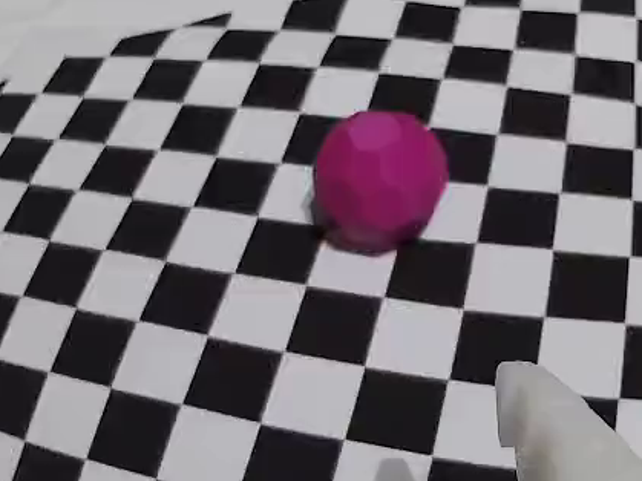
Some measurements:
1. What's nearer the camera in this picture, the spot at pixel (206, 276) or the spot at pixel (16, 120)? Tell me briefly.
the spot at pixel (206, 276)
2. Does the spot at pixel (492, 181) lie beyond 460 mm of the camera?
no
3. Which object lies further away from the lens, the spot at pixel (62, 256) or the spot at pixel (399, 190)? Tell me briefly.
the spot at pixel (62, 256)
4. Which object lies further away from the lens, the spot at pixel (111, 224) or the spot at pixel (210, 45)? Tell me briefly.
Looks like the spot at pixel (210, 45).
